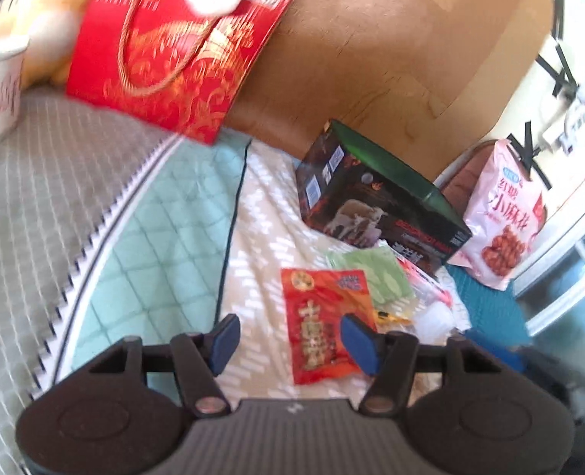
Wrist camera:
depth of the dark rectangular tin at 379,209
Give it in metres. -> 0.269 metres
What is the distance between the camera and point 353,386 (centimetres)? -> 17.3 centimetres
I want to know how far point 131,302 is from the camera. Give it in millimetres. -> 128 millimetres
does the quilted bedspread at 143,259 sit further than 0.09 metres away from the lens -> yes
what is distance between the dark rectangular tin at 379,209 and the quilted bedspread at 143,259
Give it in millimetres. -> 213 millimetres
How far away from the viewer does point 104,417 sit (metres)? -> 0.044 metres
